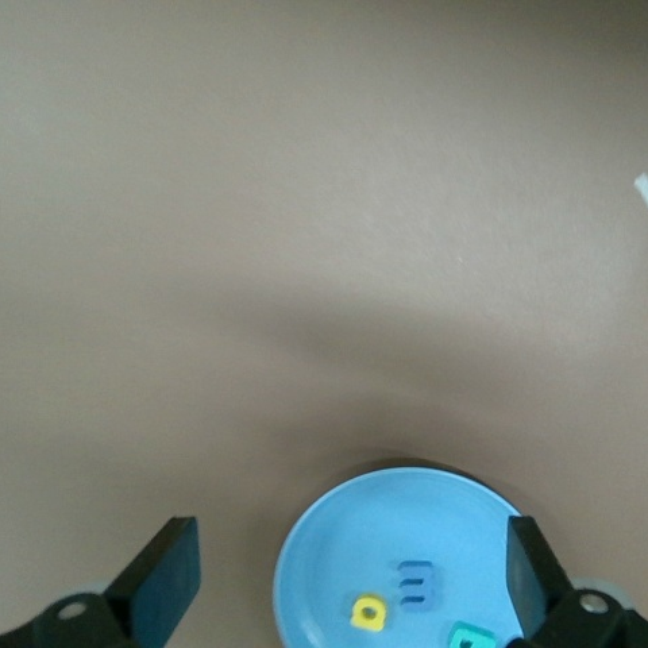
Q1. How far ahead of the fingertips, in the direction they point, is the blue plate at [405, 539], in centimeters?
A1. 20.1 centimeters

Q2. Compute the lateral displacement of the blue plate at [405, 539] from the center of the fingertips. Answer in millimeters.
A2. right by 23 millimeters

